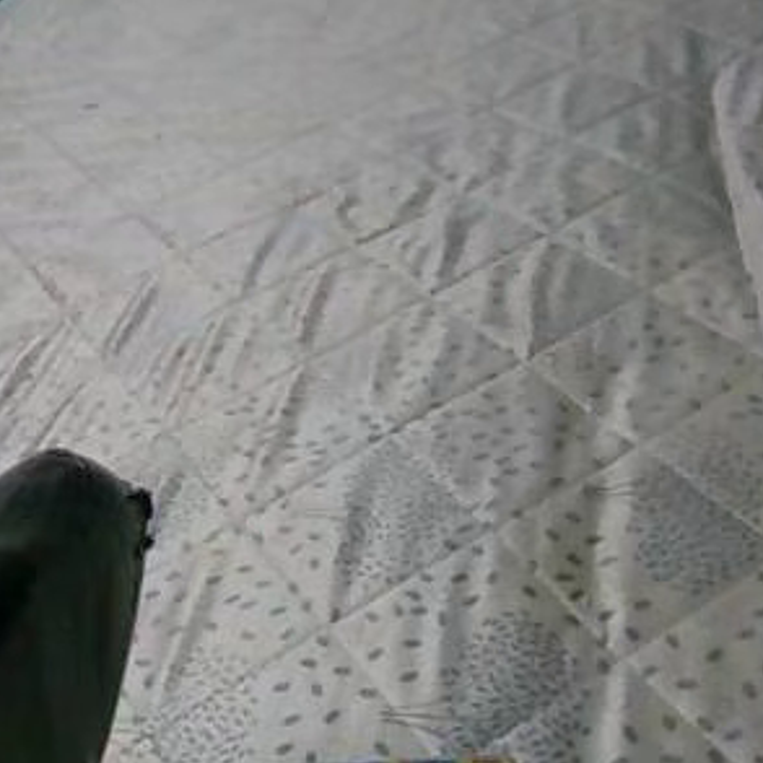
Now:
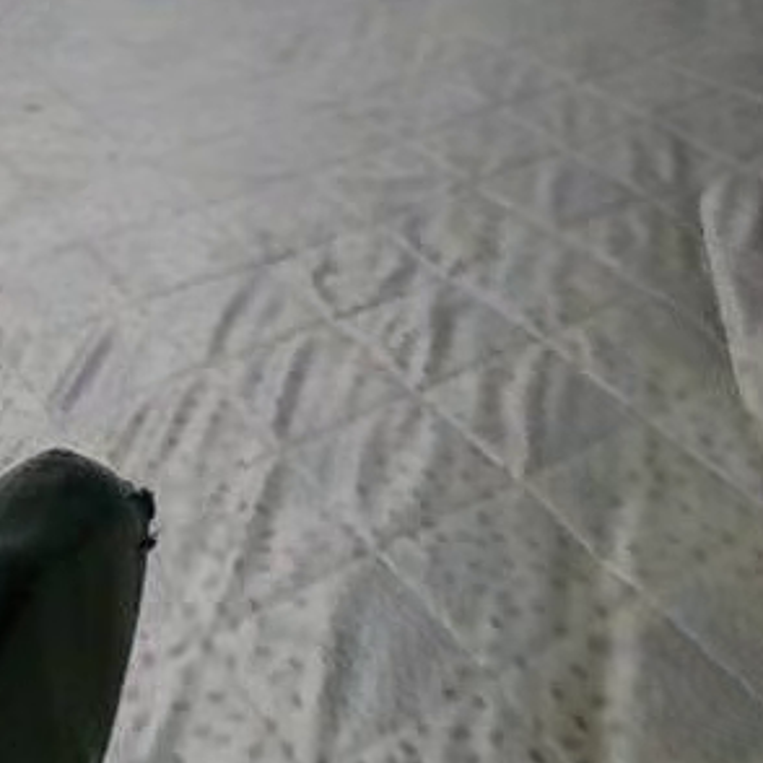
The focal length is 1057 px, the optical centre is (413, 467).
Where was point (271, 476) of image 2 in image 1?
[296, 384]
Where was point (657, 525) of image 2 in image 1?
[654, 383]
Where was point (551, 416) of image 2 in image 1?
[555, 300]
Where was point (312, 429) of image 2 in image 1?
[334, 340]
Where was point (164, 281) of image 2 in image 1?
[205, 234]
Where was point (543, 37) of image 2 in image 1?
out of view
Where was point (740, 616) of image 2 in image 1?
[732, 452]
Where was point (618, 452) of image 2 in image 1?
[618, 323]
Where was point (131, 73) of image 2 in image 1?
[177, 61]
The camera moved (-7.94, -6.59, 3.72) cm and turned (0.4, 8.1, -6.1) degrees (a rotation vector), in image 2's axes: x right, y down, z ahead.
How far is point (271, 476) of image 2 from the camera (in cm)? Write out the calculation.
Same point in image 1: (296, 384)
Lens distortion: small
Corrected for the turn = (296, 384) rotated by (-0.4, -8.1, 6.1) degrees = (151, 369)
Shift in x = 151 − 271 = -120 px
Pixels from centre = 151 − 413 = -262 px
Depth = (focal length × move right − pixels from centre × move ahead) ÷ shift = (1057 × (-7.94) − (-262) × 3.72) ÷ (-120) = (-8392.58 − (-974.64)) ÷ (-120) = -7417.94 ÷ (-120) = 61.8 cm
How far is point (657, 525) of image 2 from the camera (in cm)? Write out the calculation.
Same point in image 1: (654, 383)
Lens distortion: small
Corrected for the turn = (654, 383) rotated by (-0.4, -8.1, 6.1) degrees = (508, 410)
Shift in x = 508 − 657 = -149 px
Pixels from centre = 508 − 413 = 95 px
Depth = (focal length × move right − pixels from centre × move ahead) ÷ shift = (1057 × (-7.94) − 95 × 3.72) ÷ (-149) = (-8392.58 − 353.4) ÷ (-149) = -8745.98 ÷ (-149) = 58.7 cm
